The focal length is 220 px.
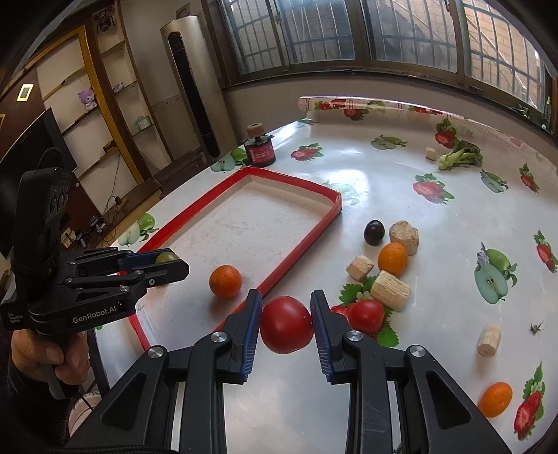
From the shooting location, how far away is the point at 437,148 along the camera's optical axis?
38.0 centimetres

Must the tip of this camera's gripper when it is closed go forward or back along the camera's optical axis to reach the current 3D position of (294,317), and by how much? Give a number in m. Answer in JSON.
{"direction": "back", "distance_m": 0.021}

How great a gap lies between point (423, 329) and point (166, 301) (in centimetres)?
29.9

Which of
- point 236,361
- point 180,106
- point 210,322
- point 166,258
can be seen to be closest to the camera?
point 236,361

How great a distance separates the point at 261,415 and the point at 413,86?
1.420 meters

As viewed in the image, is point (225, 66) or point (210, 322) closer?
point (210, 322)

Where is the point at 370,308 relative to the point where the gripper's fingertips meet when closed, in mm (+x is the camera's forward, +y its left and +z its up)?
(40, -73, -22)

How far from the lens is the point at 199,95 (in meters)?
1.437

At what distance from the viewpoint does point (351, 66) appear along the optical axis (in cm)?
103.0

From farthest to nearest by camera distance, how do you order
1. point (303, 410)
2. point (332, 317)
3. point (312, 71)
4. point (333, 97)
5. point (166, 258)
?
point (312, 71), point (333, 97), point (166, 258), point (303, 410), point (332, 317)

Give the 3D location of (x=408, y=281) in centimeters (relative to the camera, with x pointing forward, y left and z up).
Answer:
(20.1, -13.3, -4.4)

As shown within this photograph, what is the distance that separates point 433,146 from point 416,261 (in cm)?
36.7

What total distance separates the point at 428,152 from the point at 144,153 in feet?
7.149

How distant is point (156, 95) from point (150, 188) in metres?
0.942

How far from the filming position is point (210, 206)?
354 millimetres

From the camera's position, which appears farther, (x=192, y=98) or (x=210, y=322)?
(x=192, y=98)

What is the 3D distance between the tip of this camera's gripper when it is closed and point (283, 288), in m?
0.102

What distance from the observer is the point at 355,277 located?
0.680 ft

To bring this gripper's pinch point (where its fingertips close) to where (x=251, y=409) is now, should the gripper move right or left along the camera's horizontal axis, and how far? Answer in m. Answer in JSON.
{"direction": "left", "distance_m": 0.030}

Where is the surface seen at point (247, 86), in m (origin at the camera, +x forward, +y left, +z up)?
(1.543, 0.331, 1.375)

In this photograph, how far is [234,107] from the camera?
1.812 m

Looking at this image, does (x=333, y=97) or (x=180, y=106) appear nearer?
(x=333, y=97)

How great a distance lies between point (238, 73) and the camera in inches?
63.84

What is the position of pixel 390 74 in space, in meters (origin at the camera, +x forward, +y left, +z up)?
(0.842, -0.608, 0.951)

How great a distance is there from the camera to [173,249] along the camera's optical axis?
309 mm

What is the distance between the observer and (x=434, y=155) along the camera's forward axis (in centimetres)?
33.9

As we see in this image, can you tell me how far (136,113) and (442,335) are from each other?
7.676 ft
